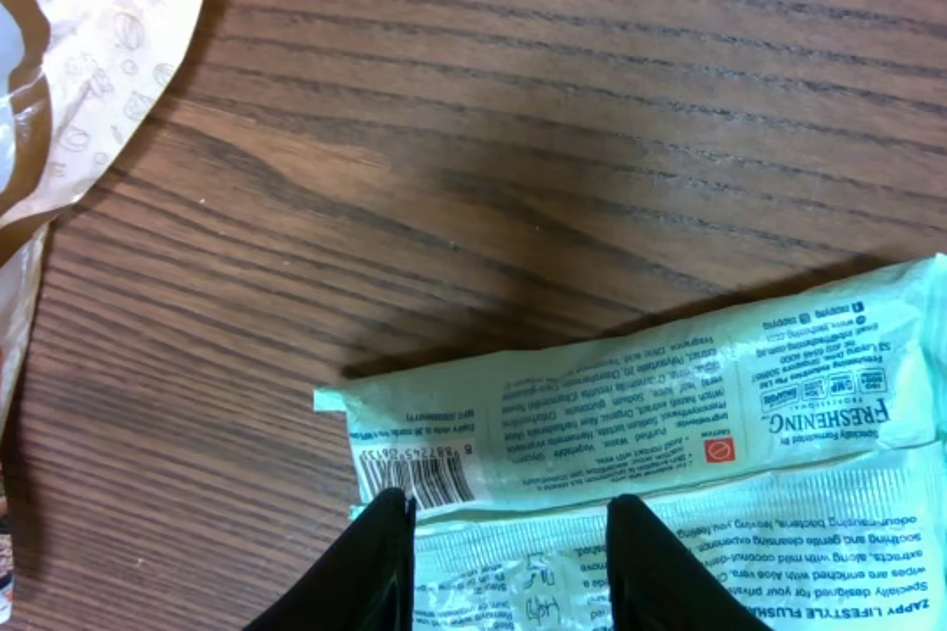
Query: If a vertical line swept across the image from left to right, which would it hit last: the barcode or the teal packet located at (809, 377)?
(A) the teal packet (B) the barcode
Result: A
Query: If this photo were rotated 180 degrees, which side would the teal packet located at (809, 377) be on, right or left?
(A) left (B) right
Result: A
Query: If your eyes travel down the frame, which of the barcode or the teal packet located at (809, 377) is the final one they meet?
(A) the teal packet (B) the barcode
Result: B
